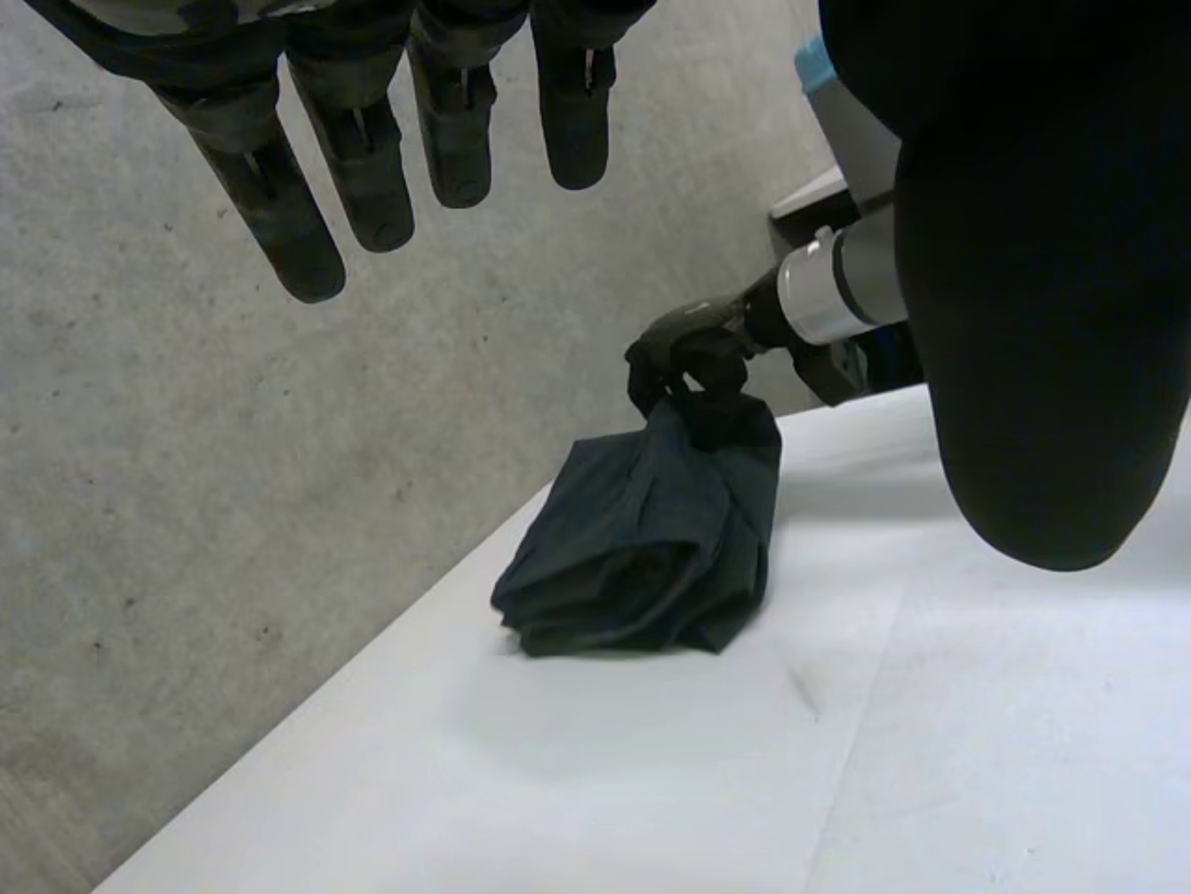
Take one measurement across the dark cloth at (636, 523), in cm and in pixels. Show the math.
True span ≈ 15.5 cm
Edges: (634, 432), (639, 648)
Span in the image = √((639 - 634)² + (648 - 432)²) = 216 px
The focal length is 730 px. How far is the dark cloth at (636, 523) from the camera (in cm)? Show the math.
Depth = focal length × true span / span in the image = 730 × 15.5 / 216 = 52.4 cm
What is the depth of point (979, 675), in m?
0.343
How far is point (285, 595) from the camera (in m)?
0.702
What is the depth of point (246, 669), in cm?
66.2
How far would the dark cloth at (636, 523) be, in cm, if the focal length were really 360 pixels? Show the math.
Depth = focal length × true span / span in the image = 360 × 15.5 / 216 = 25.8 cm
